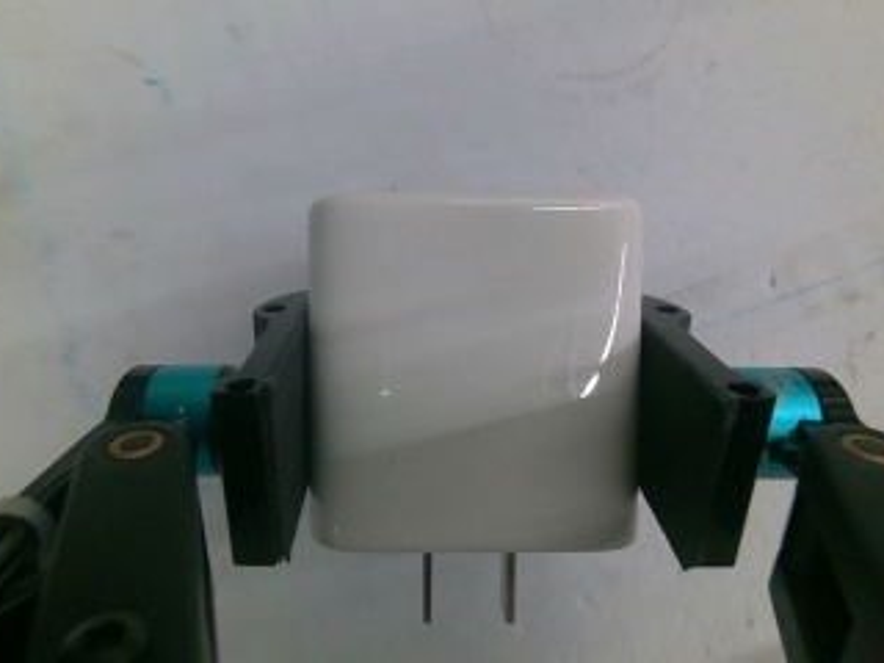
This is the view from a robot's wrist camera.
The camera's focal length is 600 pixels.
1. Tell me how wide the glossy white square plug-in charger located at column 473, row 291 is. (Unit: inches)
I'd put it at 1.9 inches.
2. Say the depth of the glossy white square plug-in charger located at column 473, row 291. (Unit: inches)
It's roughly 3.4 inches from the lens.
